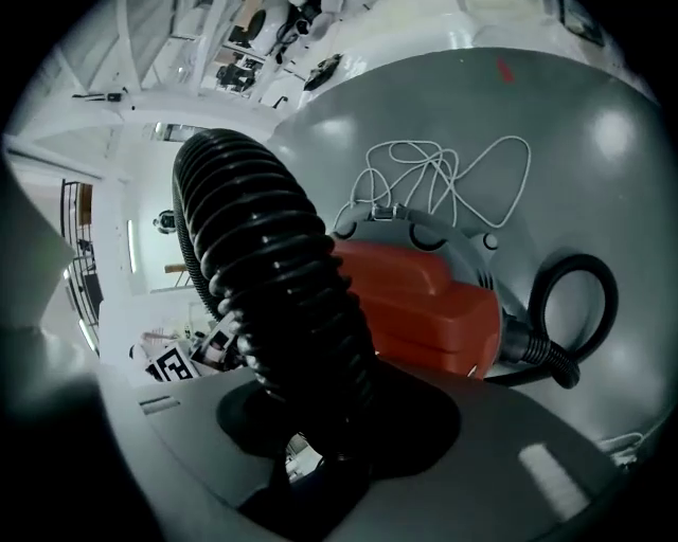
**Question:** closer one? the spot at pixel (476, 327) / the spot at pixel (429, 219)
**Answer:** spot at pixel (476, 327)

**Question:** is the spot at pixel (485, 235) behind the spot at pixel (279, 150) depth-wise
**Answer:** no

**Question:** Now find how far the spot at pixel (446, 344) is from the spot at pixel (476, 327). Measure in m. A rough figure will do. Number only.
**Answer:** 0.03

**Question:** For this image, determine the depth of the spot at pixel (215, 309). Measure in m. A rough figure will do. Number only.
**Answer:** 0.30

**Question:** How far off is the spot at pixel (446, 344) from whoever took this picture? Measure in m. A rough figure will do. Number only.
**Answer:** 0.09

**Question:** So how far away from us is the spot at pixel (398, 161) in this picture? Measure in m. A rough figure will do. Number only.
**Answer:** 0.46

